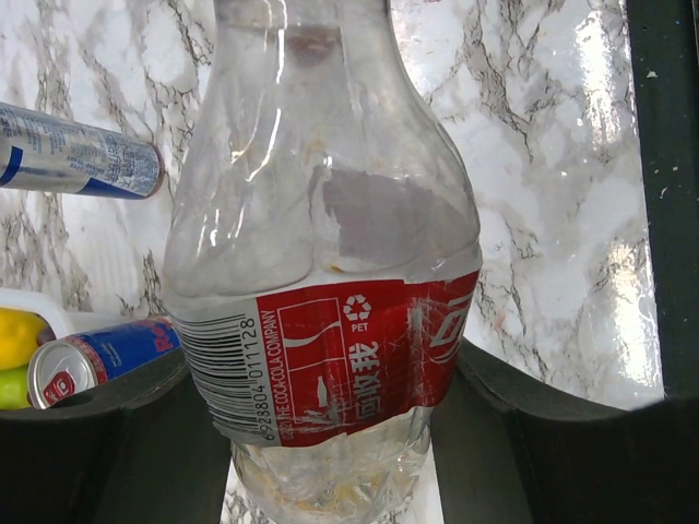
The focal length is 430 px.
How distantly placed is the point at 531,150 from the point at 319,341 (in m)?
0.25

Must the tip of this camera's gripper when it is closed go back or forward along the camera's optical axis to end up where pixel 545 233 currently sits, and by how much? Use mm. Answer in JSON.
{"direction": "forward", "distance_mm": 124}

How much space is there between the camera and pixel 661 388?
0.850 ft

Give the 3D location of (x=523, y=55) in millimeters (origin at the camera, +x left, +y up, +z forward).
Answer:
(-109, 135, 269)

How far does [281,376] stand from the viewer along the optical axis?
0.07m

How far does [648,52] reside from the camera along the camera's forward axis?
25.5 centimetres

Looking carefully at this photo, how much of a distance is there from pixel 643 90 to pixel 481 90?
9.5cm

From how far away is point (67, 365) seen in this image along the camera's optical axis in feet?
0.77

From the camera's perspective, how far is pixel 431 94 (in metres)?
0.29

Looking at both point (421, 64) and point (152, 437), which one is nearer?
point (152, 437)

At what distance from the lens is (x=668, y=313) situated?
25.7cm

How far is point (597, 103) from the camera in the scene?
25.8cm

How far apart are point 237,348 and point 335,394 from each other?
0.02 metres

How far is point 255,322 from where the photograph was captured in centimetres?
7.0

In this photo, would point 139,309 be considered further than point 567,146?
Yes

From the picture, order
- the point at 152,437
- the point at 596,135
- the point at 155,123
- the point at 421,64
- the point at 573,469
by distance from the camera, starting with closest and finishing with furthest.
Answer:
the point at 573,469, the point at 152,437, the point at 596,135, the point at 421,64, the point at 155,123

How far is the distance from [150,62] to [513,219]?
324 millimetres

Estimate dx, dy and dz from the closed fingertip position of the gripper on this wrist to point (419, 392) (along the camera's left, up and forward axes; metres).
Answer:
(-0.020, -0.006, -0.066)

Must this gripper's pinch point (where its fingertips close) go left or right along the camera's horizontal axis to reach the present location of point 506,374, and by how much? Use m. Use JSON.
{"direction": "right", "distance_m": 0.038}

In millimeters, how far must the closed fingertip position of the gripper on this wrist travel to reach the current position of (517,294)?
175

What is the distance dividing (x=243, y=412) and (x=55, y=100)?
45.6 cm

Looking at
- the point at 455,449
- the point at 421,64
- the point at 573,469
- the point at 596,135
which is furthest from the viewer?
the point at 421,64

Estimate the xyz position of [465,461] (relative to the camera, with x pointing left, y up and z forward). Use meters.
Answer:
(-0.024, -0.041, 0.091)

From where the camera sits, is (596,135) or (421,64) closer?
(596,135)

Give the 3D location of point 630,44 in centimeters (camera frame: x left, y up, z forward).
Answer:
(-16.8, 13.5, 25.6)

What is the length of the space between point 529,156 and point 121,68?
0.35 meters

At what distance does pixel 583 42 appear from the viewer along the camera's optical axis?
0.847 feet
